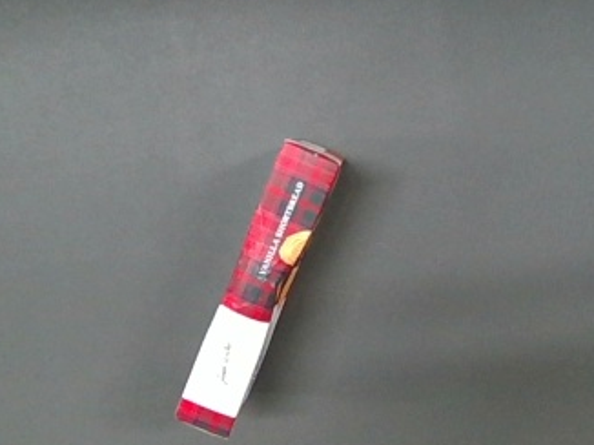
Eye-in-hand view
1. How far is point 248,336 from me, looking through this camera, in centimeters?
49.2
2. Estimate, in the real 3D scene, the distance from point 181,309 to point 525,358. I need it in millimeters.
281
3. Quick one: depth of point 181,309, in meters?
0.576
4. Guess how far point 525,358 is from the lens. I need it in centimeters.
56.2
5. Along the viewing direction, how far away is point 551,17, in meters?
0.532
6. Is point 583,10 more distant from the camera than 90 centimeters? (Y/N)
N
